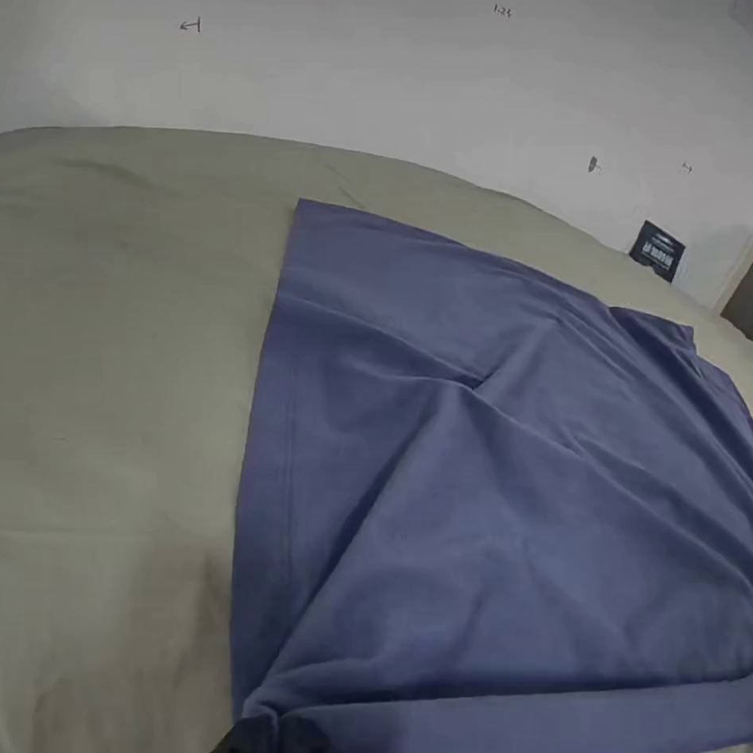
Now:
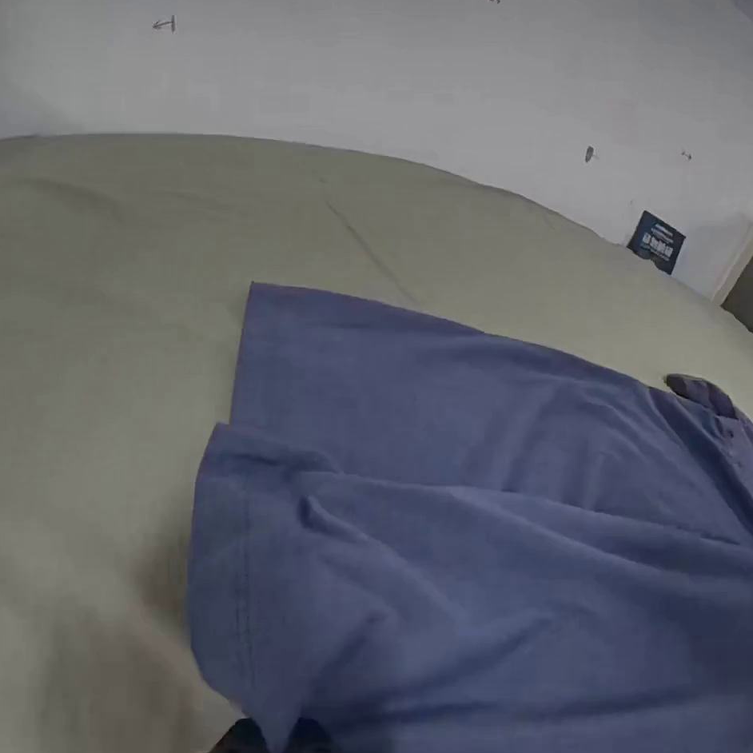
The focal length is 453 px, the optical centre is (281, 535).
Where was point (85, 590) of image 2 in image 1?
[126, 514]
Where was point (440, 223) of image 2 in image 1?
[449, 222]
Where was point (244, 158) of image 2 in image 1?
[260, 160]
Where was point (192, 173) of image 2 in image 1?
[211, 171]
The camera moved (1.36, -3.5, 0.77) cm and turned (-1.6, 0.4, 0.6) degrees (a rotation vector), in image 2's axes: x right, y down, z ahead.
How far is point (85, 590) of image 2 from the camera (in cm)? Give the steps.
Same point in image 1: (126, 514)
Lens distortion: too large to triangulate
Estimated depth ≈ 17.1 cm
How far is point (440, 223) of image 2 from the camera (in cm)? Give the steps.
Same point in image 1: (449, 222)
Lens distortion: too large to triangulate
Estimated depth ≈ 46.4 cm
